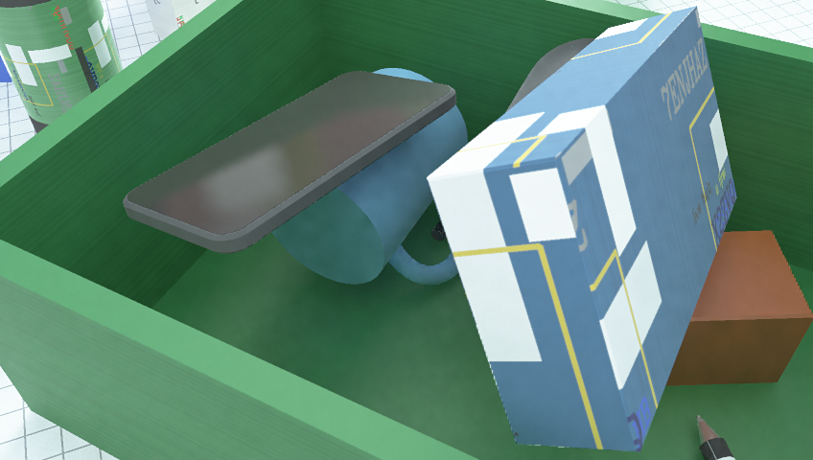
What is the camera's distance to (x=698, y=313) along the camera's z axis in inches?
12.80

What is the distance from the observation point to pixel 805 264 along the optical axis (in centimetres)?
40.6

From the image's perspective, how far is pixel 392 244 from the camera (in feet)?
1.183

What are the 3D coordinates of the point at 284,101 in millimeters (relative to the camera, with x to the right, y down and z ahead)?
(-70, -74, 448)

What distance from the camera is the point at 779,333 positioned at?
1.087 feet

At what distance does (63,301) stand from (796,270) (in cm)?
35.1

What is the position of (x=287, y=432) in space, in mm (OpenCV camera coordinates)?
(-35, 60, 230)

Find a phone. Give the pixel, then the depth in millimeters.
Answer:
(287,160), 316 millimeters

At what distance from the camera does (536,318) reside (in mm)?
209

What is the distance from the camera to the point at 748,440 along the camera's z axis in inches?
13.38

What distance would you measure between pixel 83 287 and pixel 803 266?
1.145ft

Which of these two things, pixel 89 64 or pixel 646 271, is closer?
pixel 646 271

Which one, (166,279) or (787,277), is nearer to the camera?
(787,277)

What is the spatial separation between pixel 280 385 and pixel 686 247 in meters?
0.148

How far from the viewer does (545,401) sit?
0.220 m

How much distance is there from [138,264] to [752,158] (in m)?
0.304

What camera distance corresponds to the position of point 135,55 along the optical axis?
57.0cm

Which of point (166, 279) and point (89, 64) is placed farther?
point (89, 64)
